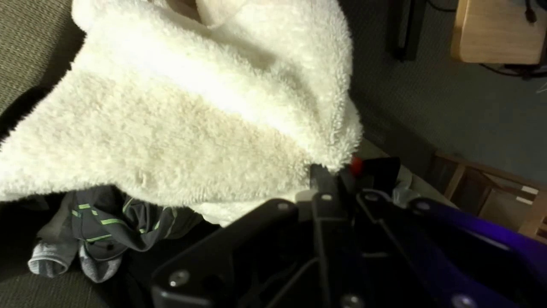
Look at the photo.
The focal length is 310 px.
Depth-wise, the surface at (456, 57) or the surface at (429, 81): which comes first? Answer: surface at (456, 57)
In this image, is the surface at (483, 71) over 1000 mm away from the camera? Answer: Yep.
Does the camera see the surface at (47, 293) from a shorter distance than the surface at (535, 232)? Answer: Yep.
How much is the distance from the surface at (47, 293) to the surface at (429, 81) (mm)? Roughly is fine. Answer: 1835
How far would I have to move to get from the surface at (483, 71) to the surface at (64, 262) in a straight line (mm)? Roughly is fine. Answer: 2227
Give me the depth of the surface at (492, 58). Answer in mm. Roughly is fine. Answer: 557
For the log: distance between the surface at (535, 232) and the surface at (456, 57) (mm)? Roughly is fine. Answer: 1498
